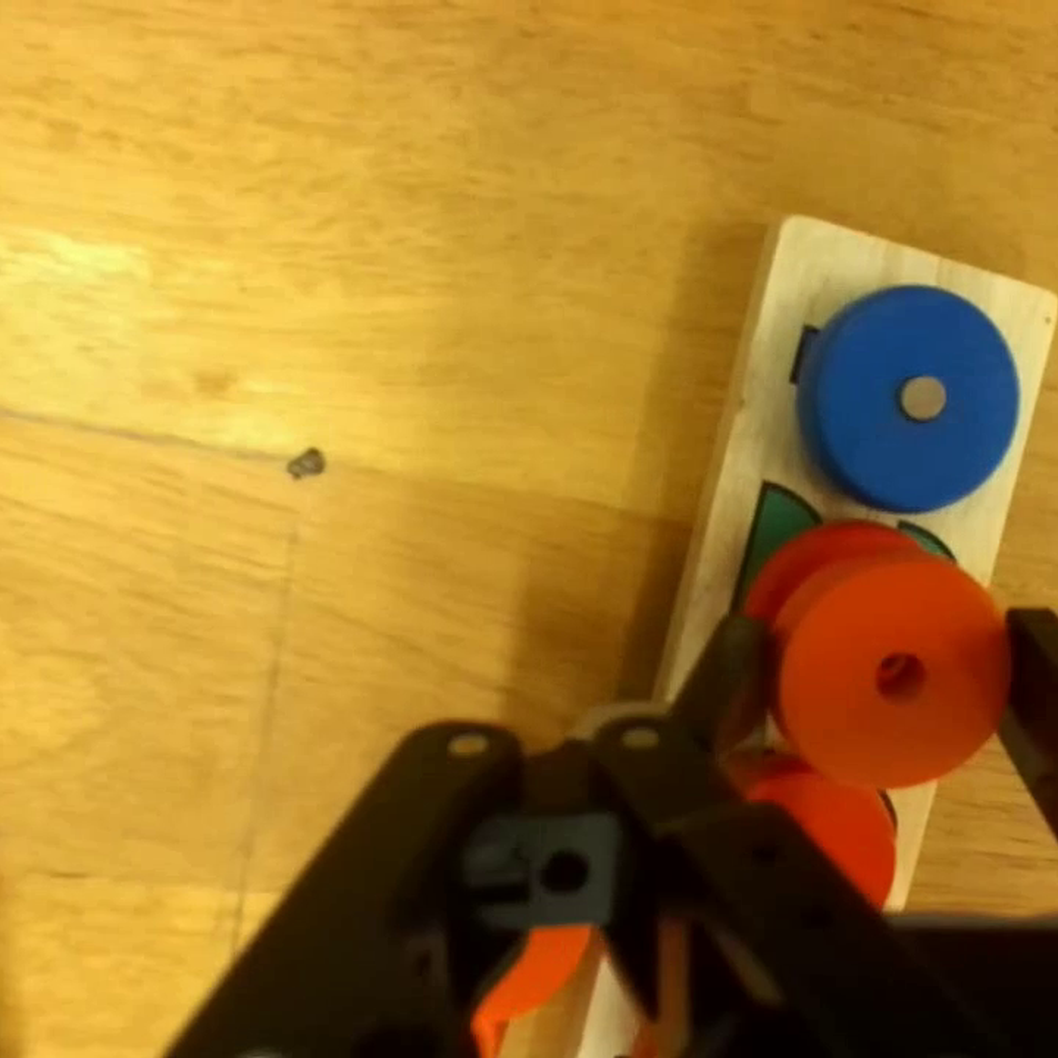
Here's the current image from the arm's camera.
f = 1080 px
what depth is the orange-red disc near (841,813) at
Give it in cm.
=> Roughly 18.1 centimetres.
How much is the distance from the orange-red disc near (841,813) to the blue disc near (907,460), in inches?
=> Roughly 2.4 inches in a straight line.
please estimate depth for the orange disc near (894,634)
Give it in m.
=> Its depth is about 0.156 metres.
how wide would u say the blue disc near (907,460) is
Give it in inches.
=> 1.5 inches wide.
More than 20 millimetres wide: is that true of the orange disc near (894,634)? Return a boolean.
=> true
